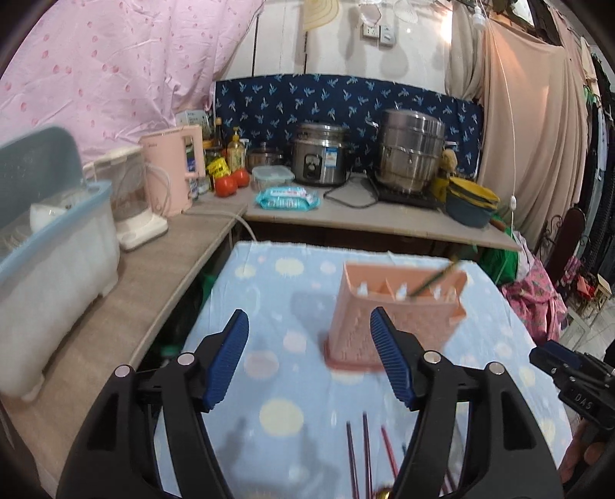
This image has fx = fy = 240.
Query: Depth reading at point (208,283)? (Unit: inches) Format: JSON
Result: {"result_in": 18.3}
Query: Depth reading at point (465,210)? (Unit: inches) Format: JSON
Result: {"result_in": 29.3}
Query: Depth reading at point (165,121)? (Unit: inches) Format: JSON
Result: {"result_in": 27.7}
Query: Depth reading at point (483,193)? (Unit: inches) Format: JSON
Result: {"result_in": 30.9}
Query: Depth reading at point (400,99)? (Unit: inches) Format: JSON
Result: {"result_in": 37.0}
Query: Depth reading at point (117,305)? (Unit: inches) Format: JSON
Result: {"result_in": 11.6}
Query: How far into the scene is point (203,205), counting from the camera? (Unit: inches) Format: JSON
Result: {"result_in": 26.2}
